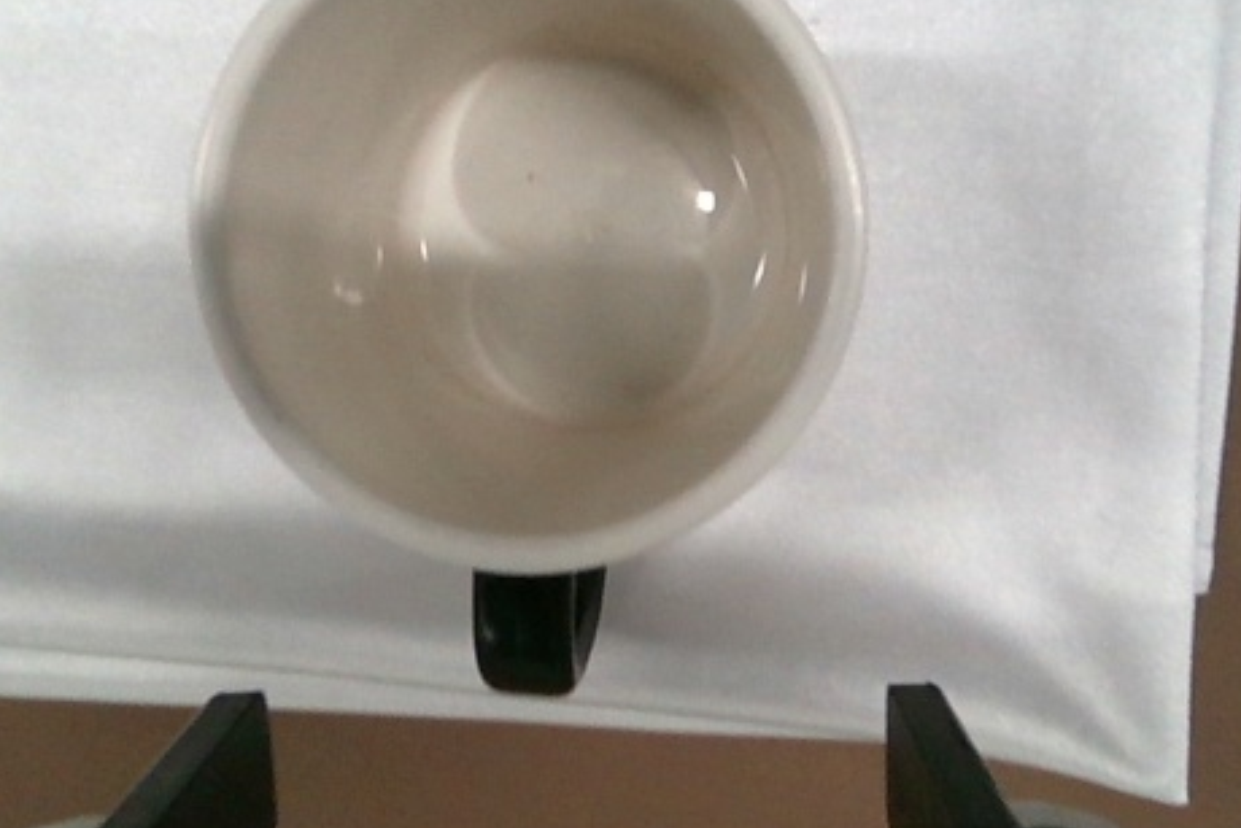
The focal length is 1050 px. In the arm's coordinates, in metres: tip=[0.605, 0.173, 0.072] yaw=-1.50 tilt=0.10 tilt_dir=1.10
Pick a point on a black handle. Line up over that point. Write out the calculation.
Black handle: at (532, 627)
Going straight down, the gripper lands at: (607, 625)
Offset right in the picture: about -0.011 m
Offset up in the picture: about 0.007 m
Picture right, in the arm's axes = (cos(yaw), sin(yaw)) = (cos(-1.50), sin(-1.50)) = (0.071, -0.997)
Picture up, in the arm's axes = (-sin(yaw), cos(yaw)) = (0.997, 0.071)
Move = offset right * picture right + offset up * picture up = -0.011 * (0.071, -0.997) + 0.007 * (0.997, 0.071) = (0.006, 0.011) m
Target = tip + move = (0.605, 0.173) + (0.006, 0.011) = (0.611, 0.184) m
Distance to move = sqrt(0.006^2 + 0.011^2) = 0.013 m
Lined up to begin with (within 0.02 m)? 0.013 < 0.02, so yes
